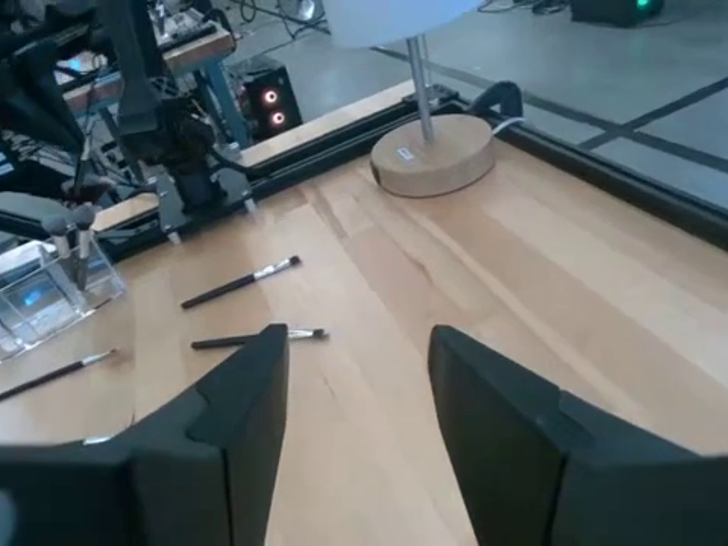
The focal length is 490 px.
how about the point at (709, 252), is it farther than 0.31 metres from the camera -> yep
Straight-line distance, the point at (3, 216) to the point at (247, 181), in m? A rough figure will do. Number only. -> 0.30
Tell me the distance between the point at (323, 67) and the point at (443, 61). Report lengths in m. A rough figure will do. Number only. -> 1.03
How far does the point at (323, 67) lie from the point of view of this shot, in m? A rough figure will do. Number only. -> 3.92
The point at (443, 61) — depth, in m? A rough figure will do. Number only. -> 3.41
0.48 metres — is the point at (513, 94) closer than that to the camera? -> nope
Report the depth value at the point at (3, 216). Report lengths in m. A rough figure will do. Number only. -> 0.53
